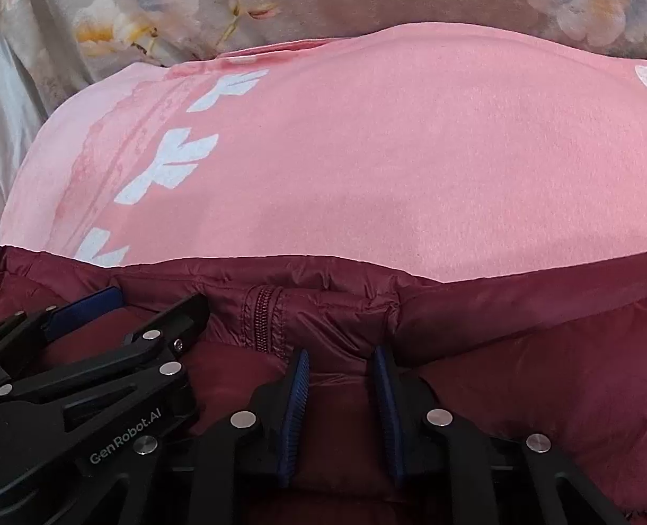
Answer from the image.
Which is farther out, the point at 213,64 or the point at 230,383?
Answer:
the point at 213,64
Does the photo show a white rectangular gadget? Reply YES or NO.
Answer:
NO
